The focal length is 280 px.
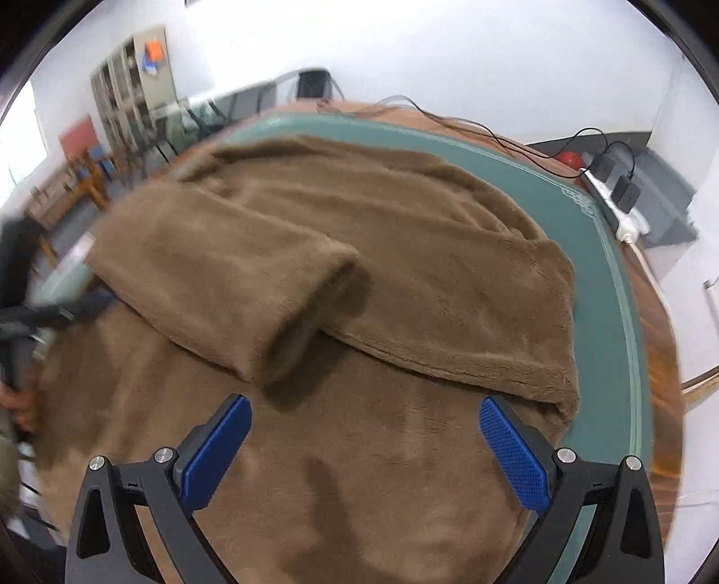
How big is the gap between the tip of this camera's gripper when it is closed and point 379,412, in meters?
0.053

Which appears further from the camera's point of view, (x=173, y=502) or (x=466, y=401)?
(x=466, y=401)

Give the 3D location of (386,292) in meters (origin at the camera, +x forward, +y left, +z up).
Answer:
(0.214, -0.018, 0.019)

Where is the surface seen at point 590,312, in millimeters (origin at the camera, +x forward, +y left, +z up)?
(237, -259, 6)

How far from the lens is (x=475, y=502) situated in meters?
0.139

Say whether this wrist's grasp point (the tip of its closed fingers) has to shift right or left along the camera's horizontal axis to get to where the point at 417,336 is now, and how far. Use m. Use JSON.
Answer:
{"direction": "right", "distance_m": 0.038}

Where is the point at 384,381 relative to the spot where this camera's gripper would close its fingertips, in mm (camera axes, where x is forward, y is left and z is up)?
(57, -14, -8)

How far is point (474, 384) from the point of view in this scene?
0.591 feet

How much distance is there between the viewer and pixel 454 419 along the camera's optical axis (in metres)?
0.172

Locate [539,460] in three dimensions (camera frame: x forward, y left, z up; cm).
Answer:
(6.2, -5.2, -4.3)

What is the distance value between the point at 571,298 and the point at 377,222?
0.671ft

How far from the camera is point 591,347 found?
212mm

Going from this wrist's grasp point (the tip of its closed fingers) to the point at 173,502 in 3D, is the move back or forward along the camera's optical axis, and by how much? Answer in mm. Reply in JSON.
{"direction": "back", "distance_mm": 85}

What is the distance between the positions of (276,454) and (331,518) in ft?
0.178

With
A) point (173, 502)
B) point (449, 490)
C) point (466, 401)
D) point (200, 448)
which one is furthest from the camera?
point (466, 401)

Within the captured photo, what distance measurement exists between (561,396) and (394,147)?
1.604 ft

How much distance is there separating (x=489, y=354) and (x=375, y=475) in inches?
4.59

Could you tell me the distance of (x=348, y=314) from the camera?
0.671 ft

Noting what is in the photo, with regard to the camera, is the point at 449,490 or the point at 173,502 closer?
the point at 173,502

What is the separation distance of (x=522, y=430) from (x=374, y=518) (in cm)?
11.2

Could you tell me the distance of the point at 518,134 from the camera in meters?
1.368

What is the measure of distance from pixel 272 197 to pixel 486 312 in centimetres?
25.9

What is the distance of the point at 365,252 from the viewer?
0.237 meters

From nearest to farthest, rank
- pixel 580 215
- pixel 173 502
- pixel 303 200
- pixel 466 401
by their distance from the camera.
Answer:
pixel 173 502
pixel 466 401
pixel 303 200
pixel 580 215

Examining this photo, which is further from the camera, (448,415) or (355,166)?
(355,166)

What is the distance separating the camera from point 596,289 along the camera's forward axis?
10.15 inches

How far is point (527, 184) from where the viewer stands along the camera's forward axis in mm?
398
